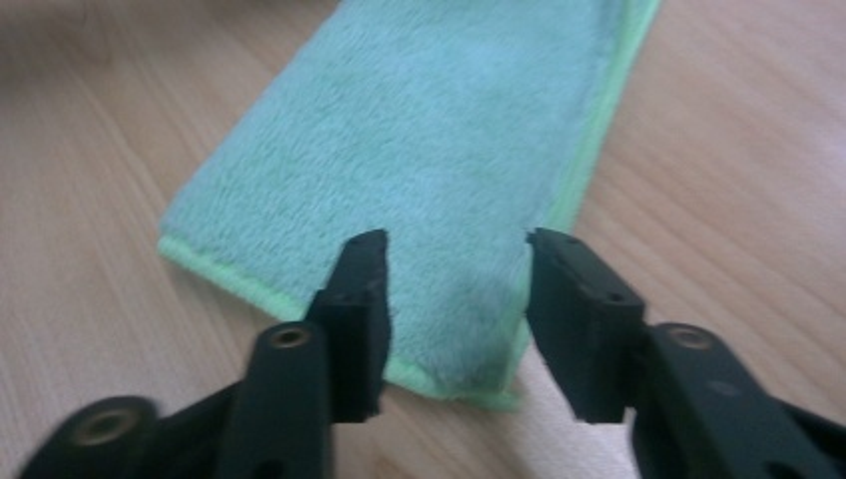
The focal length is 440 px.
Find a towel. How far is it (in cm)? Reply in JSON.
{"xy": [422, 132], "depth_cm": 16.6}
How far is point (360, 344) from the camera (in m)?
0.073
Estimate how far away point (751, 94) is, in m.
0.177
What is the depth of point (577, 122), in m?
0.169
